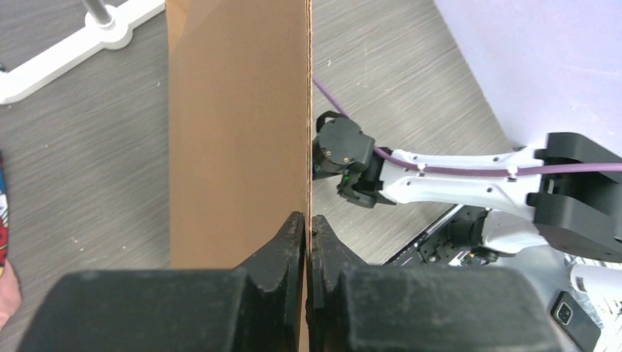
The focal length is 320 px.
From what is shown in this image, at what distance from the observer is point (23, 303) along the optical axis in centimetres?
44.0

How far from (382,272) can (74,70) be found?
0.614 meters

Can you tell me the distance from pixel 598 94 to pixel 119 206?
88.2 cm

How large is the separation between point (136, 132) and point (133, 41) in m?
0.153

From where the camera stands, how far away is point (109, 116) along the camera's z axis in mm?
497

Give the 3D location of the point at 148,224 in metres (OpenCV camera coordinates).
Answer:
(-0.258, 0.074, 0.501)

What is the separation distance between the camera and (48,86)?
473mm

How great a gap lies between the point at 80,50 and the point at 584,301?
1196mm

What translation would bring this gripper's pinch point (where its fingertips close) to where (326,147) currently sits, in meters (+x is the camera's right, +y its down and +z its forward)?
(0.020, -0.053, 0.214)

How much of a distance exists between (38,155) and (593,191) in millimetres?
684

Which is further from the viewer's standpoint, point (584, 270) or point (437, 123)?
point (584, 270)

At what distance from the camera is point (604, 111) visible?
2.002 feet

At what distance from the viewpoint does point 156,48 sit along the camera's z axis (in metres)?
0.529

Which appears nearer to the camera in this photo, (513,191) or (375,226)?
(513,191)

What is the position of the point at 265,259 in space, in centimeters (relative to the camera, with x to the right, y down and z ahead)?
(-1.2, 2.2, 8.6)

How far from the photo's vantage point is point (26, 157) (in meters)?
0.456

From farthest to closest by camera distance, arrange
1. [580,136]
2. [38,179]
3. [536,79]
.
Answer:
1. [536,79]
2. [38,179]
3. [580,136]

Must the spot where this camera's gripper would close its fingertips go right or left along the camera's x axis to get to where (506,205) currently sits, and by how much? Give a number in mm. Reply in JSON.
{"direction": "right", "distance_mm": 196}

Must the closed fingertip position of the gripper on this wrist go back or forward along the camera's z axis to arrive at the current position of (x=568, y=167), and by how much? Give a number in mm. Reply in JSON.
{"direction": "forward", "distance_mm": 127}

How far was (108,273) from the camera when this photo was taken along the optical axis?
0.034 metres

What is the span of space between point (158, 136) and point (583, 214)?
55.3 centimetres

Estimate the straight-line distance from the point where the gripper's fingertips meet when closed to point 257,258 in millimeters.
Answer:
63

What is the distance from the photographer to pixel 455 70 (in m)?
0.738

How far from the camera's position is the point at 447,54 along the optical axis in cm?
73.5

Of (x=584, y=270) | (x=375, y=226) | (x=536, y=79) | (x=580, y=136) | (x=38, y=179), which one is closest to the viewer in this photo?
(x=580, y=136)

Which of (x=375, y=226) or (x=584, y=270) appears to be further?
(x=584, y=270)

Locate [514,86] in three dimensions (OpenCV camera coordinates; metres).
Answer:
(0.466, -0.209, 0.719)
